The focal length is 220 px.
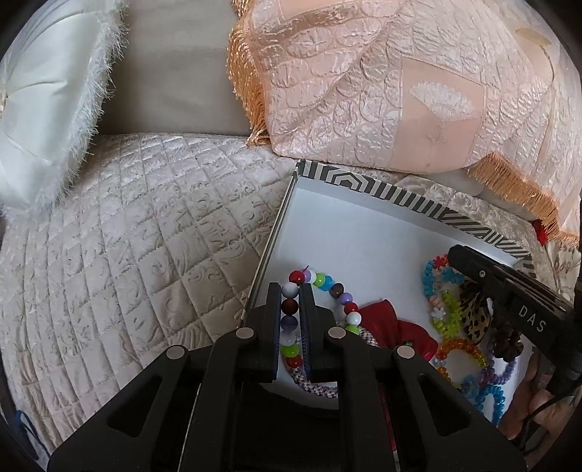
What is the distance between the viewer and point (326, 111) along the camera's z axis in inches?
7.99

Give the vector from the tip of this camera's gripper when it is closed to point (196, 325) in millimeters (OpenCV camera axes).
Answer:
(-64, 26, 9)

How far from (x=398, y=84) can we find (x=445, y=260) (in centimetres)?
17.7

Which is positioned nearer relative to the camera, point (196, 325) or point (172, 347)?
point (172, 347)

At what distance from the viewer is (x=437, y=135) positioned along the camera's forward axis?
0.596 feet

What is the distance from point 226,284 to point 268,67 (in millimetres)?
202

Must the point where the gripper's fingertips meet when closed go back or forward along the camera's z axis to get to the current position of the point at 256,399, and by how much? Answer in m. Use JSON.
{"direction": "back", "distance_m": 0.035}

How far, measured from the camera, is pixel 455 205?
0.24 m

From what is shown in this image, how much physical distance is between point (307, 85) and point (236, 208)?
13.5cm

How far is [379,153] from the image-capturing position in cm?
21.4

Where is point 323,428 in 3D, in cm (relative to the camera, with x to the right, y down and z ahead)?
(1.9, 10.4, 8.9)

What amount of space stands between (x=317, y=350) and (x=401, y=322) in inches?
3.91

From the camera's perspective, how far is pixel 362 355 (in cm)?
6.6

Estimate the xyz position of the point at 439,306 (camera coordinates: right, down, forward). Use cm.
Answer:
(12.9, 5.8, 15.3)

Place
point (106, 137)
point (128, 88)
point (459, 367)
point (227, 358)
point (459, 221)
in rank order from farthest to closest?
1. point (106, 137)
2. point (128, 88)
3. point (459, 221)
4. point (459, 367)
5. point (227, 358)

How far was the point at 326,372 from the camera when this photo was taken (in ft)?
0.21

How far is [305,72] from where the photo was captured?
0.549ft

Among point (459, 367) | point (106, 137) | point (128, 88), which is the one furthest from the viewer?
point (106, 137)

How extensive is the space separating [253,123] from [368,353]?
0.25 metres

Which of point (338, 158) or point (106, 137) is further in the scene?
point (106, 137)

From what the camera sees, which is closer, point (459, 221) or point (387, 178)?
point (459, 221)

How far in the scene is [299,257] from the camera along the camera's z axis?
0.17 m

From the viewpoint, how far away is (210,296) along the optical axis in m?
0.15

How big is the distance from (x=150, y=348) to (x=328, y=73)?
10.65 inches

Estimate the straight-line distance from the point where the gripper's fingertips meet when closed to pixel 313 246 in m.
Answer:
0.06

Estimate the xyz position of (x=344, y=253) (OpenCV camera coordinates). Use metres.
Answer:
(0.045, 0.012, 0.176)

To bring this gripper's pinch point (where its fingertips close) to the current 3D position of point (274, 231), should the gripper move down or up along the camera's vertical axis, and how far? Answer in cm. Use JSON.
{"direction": "up", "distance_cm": 3.9}
